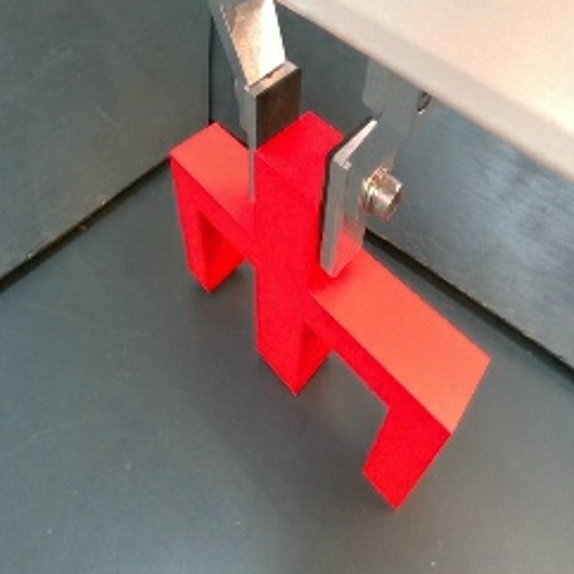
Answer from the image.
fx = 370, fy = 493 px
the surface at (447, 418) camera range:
125 millimetres
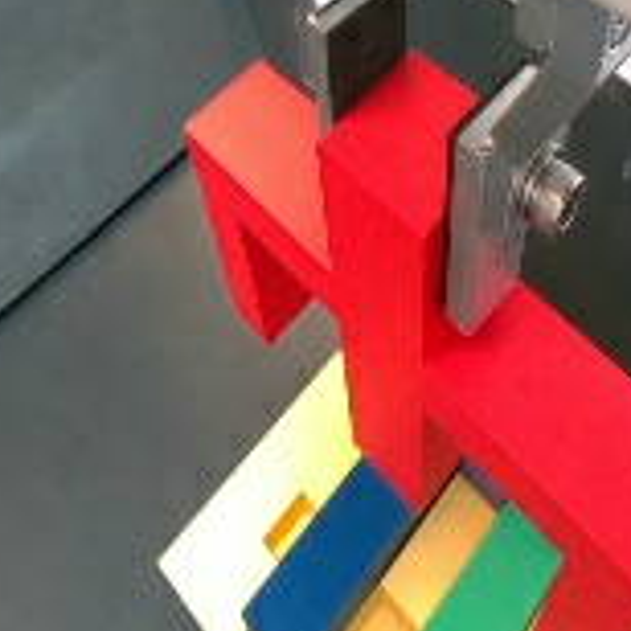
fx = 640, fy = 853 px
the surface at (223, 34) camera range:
591 millimetres
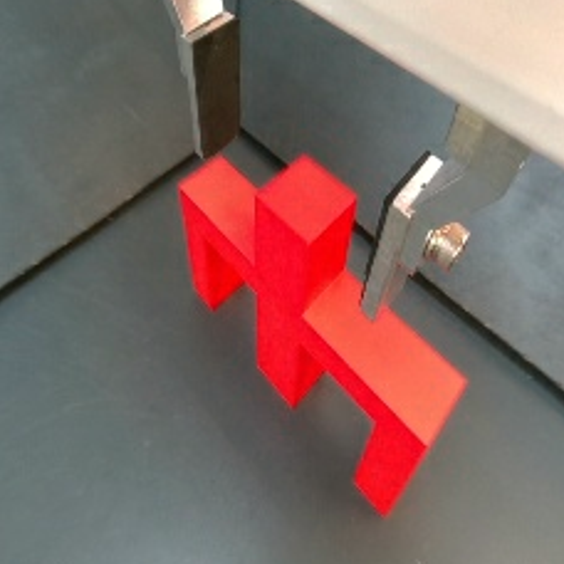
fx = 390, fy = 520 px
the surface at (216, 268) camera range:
237 millimetres
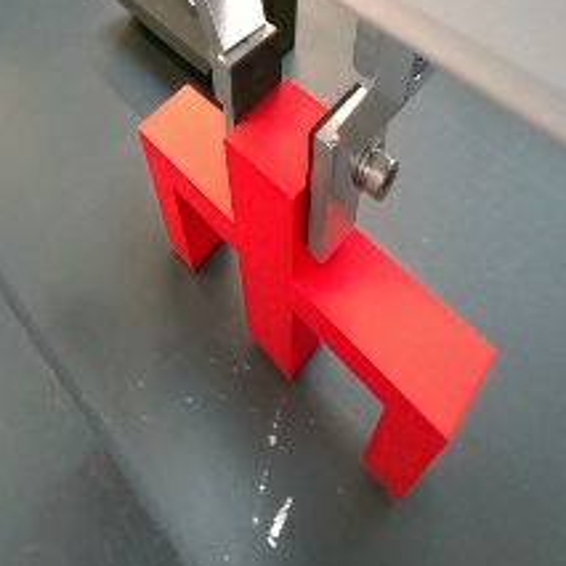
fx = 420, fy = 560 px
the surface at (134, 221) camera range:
248 millimetres
